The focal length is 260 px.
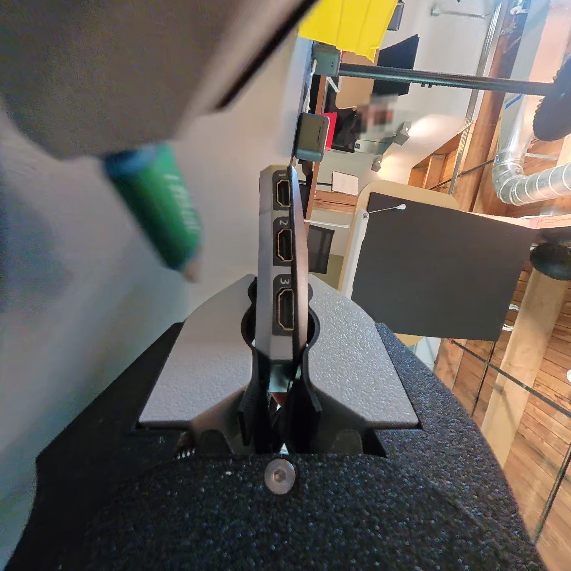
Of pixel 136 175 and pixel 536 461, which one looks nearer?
pixel 136 175

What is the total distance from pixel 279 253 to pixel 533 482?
4.16m

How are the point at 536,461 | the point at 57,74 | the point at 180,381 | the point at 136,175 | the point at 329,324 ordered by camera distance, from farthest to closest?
the point at 536,461 > the point at 329,324 > the point at 180,381 > the point at 136,175 > the point at 57,74

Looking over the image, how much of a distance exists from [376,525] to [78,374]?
0.09m

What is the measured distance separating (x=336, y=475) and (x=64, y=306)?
0.253 feet

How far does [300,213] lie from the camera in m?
0.11

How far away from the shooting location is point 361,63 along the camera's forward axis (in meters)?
1.69

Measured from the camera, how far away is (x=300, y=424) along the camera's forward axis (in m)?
0.08

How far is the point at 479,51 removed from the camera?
4139mm

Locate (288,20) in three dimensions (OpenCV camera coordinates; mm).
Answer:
(1, -42, 44)

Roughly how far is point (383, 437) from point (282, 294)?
5.0 centimetres

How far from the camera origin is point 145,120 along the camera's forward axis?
3.2 centimetres

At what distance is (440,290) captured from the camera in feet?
1.97

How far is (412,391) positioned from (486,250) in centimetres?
69.0

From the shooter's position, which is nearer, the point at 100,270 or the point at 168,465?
the point at 168,465

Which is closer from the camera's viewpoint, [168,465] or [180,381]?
[168,465]

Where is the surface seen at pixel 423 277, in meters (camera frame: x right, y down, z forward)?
(0.306, -0.015, 0.583)

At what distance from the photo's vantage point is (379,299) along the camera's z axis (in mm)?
572

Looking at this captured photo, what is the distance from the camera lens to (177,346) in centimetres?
8.3

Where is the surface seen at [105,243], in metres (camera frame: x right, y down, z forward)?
(-0.054, -0.012, 0.080)

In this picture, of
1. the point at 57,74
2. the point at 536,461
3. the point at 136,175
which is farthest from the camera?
the point at 536,461

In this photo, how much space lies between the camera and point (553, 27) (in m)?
2.63

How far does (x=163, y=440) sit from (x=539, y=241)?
11.289ft
